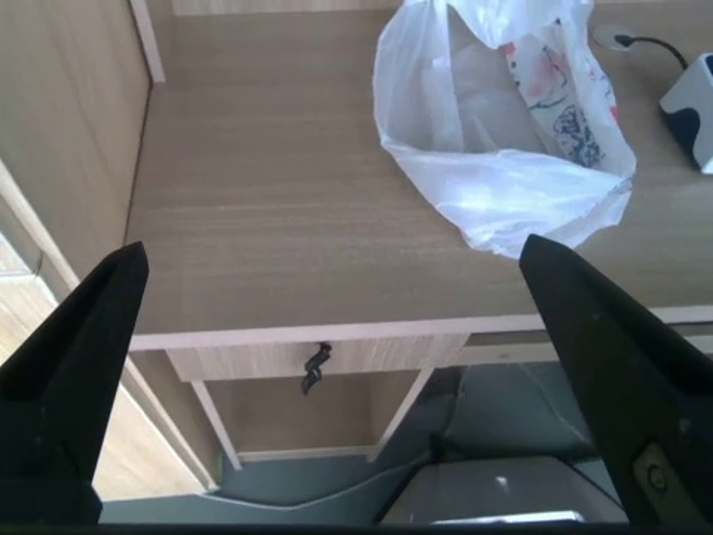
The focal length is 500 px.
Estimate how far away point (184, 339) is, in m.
0.403
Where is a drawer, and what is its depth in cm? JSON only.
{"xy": [259, 361], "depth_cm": 48.5}
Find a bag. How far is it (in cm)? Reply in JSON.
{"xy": [496, 110], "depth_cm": 53.9}
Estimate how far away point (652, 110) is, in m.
0.551
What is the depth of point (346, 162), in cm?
50.2
